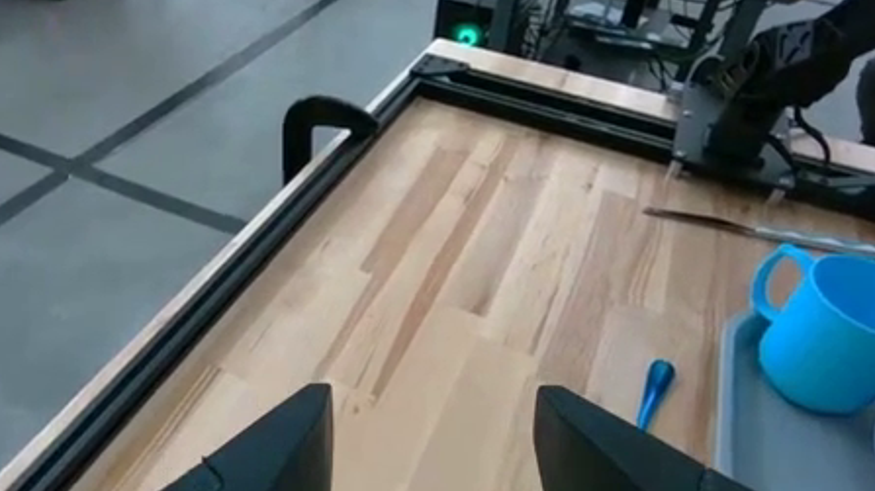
<question>is the blue cup at (858, 325) on the gripper's right side</question>
<answer>Yes.</answer>
<question>In gripper-forward terms, how far away is the blue cup at (858, 325) from the tips in centimetres?</question>
<answer>About 28 centimetres.</answer>
